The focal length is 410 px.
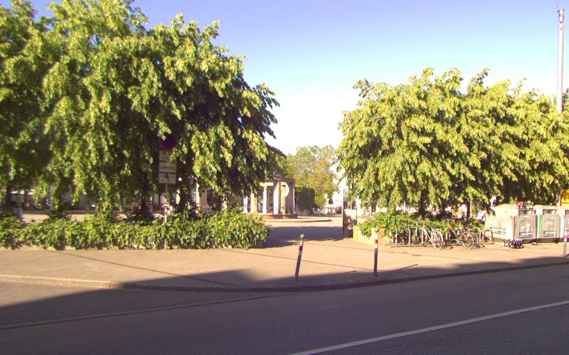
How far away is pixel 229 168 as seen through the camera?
14.4m

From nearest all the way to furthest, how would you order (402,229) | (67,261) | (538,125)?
(67,261)
(402,229)
(538,125)

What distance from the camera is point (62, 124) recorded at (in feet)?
39.4

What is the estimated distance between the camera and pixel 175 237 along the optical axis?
45.2 ft

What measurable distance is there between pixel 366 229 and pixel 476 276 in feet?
24.0

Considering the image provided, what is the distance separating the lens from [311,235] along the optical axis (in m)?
17.8

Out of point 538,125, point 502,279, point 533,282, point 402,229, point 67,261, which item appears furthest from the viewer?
point 538,125

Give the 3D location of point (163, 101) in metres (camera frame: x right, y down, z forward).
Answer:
(-3.67, -2.23, 13.15)

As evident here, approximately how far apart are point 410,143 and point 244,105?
649 centimetres

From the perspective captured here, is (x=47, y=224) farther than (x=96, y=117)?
Yes

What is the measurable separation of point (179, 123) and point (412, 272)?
27.9ft

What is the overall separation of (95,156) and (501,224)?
15.3m

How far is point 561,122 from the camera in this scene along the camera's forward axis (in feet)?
58.8

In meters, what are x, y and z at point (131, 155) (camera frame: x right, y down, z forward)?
(-4.63, -0.62, 13.10)

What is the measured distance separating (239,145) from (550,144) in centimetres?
1347

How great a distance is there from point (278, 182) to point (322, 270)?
25457 millimetres

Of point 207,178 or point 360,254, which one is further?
point 207,178

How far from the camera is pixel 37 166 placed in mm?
13072

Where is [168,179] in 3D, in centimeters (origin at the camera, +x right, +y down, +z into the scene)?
(-374, 8, 1391)

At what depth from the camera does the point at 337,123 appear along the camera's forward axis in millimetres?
18620

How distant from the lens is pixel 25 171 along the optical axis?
13.5m

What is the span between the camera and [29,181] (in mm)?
13580

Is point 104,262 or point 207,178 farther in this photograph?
point 207,178
